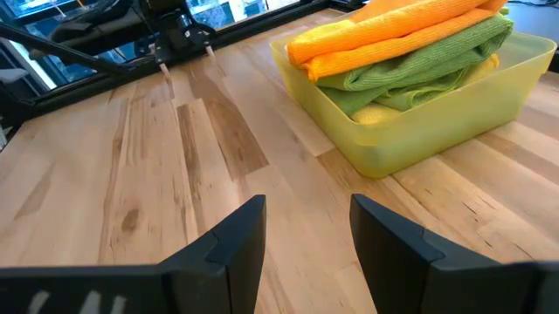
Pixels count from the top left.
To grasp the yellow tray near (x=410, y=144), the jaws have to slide right.
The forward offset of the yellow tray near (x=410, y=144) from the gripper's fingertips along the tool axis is 12 cm.
